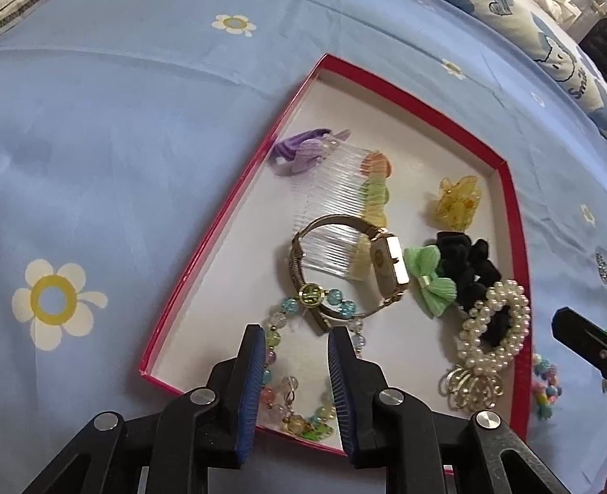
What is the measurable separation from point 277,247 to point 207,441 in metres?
0.122

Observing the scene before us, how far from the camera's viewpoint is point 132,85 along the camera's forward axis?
199 millimetres

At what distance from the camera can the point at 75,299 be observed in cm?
12.4

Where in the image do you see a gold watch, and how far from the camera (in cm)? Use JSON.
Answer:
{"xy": [387, 260], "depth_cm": 17.1}

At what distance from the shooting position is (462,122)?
328 mm

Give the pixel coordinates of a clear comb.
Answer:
(337,202)

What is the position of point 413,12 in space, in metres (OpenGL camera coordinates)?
(0.209, 0.442, -0.470)

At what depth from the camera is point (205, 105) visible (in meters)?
0.210

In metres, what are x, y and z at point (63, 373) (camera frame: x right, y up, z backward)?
(-0.105, -0.055, -0.106)

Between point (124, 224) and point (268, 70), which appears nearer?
point (124, 224)

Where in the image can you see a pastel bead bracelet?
(295, 402)

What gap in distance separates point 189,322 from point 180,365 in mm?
21

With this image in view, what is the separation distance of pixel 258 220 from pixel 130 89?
0.145 metres

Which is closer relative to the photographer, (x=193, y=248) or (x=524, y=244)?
(x=193, y=248)

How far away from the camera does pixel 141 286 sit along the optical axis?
5.56 inches

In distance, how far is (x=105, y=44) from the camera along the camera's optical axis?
211 mm

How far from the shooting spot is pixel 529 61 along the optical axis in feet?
2.075

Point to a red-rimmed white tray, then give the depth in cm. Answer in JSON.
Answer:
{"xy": [227, 218], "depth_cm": 15.7}

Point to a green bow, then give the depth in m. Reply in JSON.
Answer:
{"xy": [432, 275], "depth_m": 0.190}

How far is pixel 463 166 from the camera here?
285mm

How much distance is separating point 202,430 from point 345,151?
0.203 m

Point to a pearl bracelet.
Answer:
(495,333)

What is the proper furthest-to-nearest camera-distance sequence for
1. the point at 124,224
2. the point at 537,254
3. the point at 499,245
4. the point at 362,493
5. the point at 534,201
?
the point at 534,201 > the point at 537,254 > the point at 499,245 > the point at 124,224 > the point at 362,493
